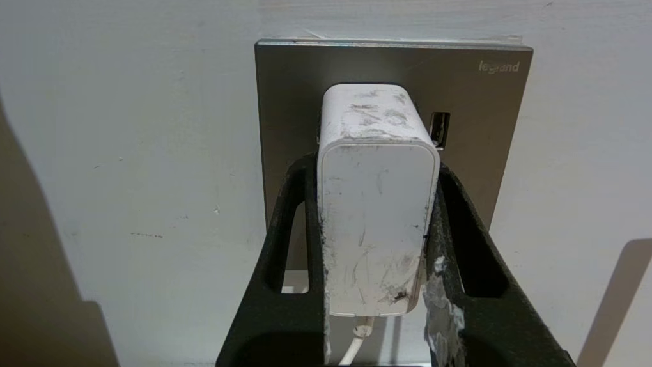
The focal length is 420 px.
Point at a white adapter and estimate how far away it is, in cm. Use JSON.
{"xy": [379, 158], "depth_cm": 9.9}
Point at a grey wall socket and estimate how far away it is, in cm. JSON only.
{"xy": [461, 78], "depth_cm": 13.5}
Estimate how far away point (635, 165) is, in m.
0.16
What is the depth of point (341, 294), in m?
0.12
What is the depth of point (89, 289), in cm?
18.0
